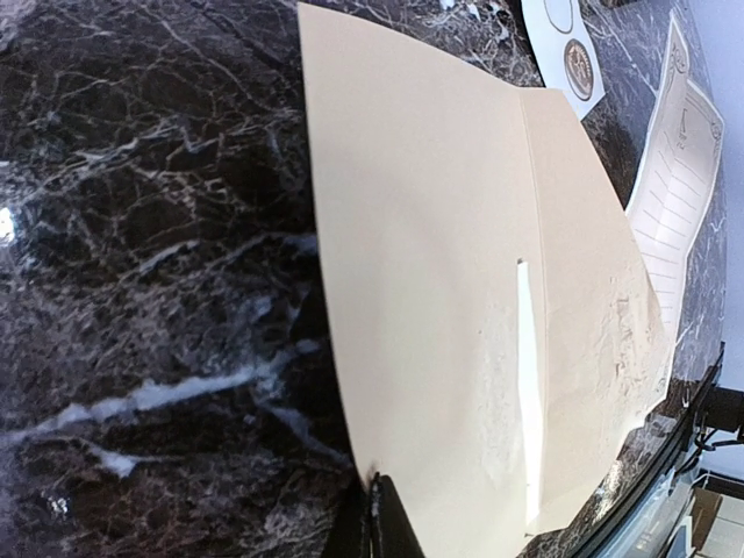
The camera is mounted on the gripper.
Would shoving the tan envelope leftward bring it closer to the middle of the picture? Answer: Yes.
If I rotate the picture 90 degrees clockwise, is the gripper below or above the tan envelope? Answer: Above.
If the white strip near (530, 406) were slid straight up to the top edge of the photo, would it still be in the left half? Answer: No.
